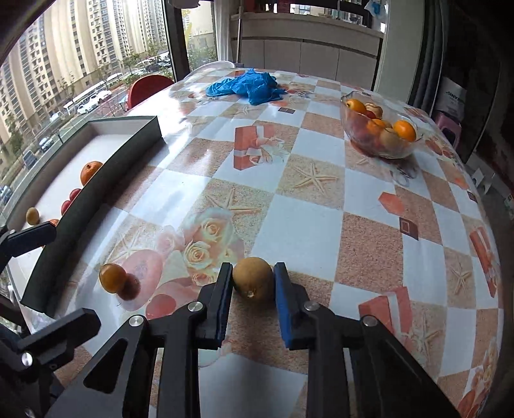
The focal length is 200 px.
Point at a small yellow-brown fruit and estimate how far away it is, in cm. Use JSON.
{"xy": [252, 282], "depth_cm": 10.8}
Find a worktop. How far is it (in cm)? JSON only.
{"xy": [298, 225], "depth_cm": 15.5}
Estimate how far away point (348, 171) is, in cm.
19.3
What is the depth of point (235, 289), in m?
0.115
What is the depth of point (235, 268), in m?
0.116
